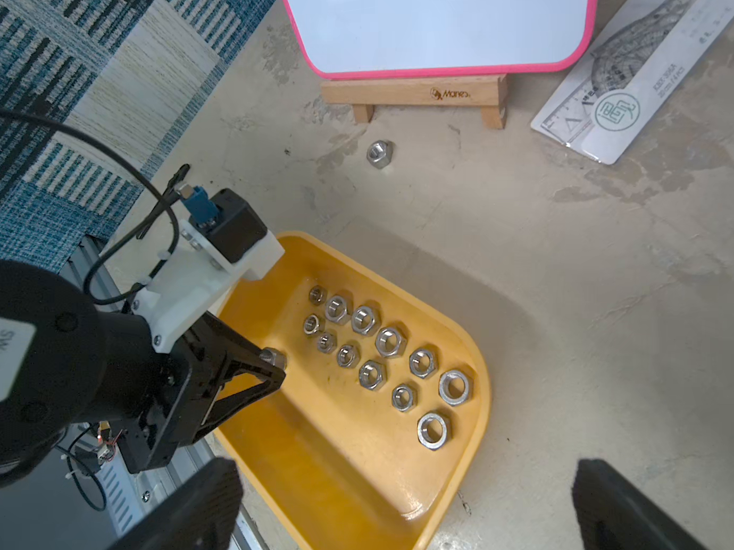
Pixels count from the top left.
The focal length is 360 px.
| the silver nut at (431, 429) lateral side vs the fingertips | right |
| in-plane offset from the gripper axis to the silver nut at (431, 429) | right by 1.9 cm, down by 13.7 cm |
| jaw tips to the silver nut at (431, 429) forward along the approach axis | 14.2 cm |
